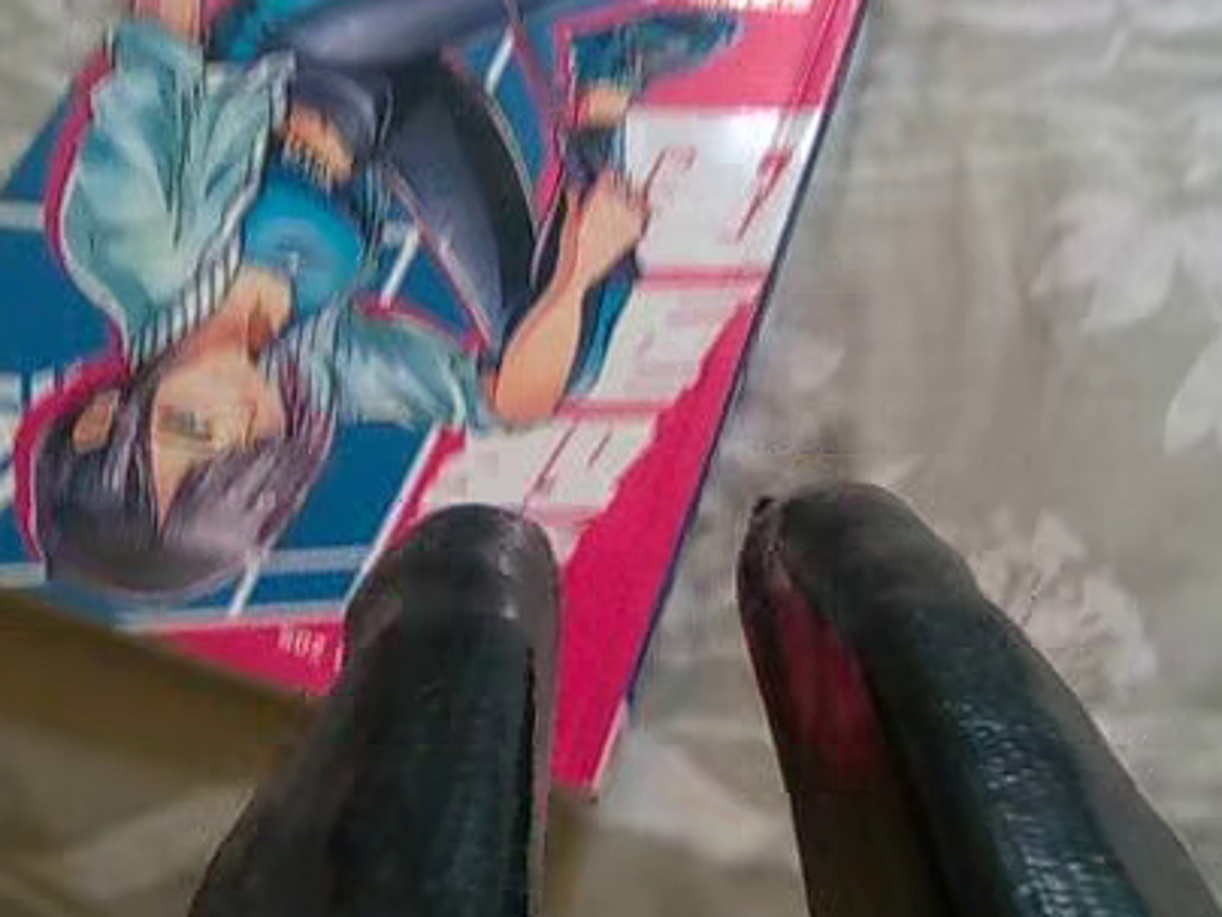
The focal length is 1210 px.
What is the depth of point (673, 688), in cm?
22.6
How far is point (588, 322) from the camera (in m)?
0.24
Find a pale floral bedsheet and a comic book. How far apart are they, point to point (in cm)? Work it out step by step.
Pale floral bedsheet: at (1199, 276), depth ≈ 26.8 cm
Comic book: at (397, 222), depth ≈ 24.8 cm
Offset across the image ≈ 17.5 cm
Depth offset = 26.8 − 24.8 = 2.0 cm
Total distance = √(offset across the image² + depth offset²) = √(17.5² + 2.0²) = 17.6 cm
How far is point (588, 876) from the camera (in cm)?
21.7
